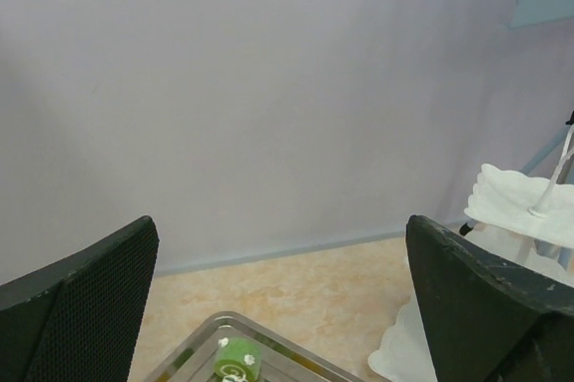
Prompt: gripper aperture needed for the green roll at [238, 354]? (in m) Tell me briefly.
Response: roughly 0.059 metres

Prompt: Camera-to-green roll at [238, 354] range? (in m) Tell me briefly.
Response: 0.551 metres.

